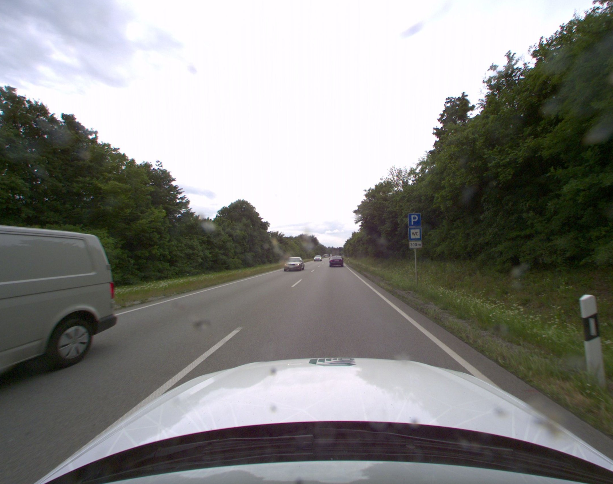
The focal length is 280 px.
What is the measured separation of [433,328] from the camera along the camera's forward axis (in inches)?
213

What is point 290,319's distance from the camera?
6.70 metres

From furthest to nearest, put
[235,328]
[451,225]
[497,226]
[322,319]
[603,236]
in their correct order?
1. [451,225]
2. [497,226]
3. [603,236]
4. [322,319]
5. [235,328]

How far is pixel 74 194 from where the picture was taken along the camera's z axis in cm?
2217

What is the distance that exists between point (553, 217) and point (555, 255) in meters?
1.21

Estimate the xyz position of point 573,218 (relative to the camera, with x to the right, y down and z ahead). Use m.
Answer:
(8.58, -0.76, 8.26)

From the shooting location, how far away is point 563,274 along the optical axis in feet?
25.2

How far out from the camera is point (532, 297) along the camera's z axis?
25.7 ft

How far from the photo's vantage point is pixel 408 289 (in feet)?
37.9

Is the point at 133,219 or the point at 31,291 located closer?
the point at 31,291

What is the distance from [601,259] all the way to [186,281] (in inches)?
750

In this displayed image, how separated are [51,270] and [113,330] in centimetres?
143

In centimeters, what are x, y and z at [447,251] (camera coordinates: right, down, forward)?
(853, 60, 1603)

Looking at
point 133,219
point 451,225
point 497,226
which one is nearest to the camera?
point 497,226

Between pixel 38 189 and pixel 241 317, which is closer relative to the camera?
pixel 241 317

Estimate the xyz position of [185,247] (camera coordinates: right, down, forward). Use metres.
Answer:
(-13.34, 0.70, 32.00)

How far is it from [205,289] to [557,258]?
1378 centimetres

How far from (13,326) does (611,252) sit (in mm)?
11058

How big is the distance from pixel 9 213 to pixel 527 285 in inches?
1236

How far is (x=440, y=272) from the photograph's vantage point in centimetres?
1543

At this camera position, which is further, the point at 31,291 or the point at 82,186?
the point at 82,186

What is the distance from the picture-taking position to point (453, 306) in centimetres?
778

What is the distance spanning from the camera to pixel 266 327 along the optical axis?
19.4 feet
